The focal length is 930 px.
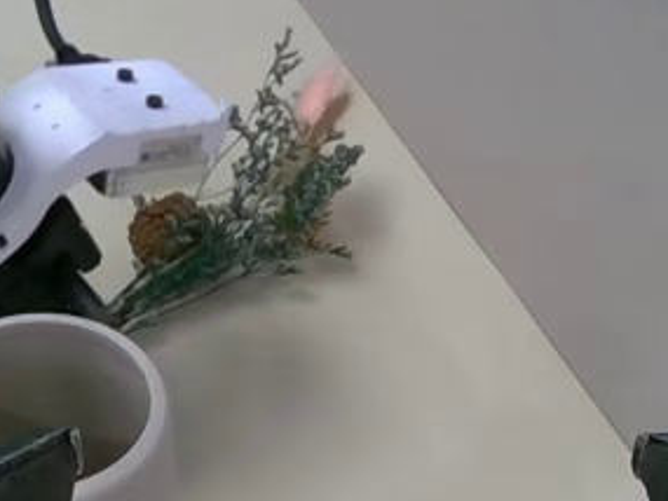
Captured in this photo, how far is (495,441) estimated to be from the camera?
40.7cm

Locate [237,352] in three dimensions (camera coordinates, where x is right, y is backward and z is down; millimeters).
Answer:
(-43, -411, 46)

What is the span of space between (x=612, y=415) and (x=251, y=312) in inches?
6.91

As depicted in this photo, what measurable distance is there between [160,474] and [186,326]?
218 mm

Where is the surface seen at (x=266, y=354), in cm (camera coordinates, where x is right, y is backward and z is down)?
(-3.1, -41.3, 4.7)

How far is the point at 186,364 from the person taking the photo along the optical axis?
1.308 feet

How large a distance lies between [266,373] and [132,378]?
0.193 meters

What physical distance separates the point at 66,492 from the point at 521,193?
484 mm

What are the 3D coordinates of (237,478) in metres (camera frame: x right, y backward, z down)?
(-0.038, -0.357, 0.090)

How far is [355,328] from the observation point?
43.9cm

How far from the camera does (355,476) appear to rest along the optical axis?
0.373m

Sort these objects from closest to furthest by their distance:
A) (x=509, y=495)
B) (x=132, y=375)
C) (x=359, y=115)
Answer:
1. (x=132, y=375)
2. (x=509, y=495)
3. (x=359, y=115)

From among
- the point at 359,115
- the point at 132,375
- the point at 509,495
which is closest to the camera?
the point at 132,375

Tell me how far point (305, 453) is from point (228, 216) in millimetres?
119

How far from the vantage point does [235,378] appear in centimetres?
39.9

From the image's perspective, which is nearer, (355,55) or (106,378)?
(106,378)

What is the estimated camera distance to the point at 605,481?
404 mm

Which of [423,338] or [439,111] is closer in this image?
[423,338]

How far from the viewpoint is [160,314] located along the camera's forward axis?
0.412 m

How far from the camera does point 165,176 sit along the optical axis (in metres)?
0.311

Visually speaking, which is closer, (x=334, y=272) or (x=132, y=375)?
(x=132, y=375)

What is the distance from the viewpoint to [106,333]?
214 mm

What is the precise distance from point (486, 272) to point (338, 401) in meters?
0.132
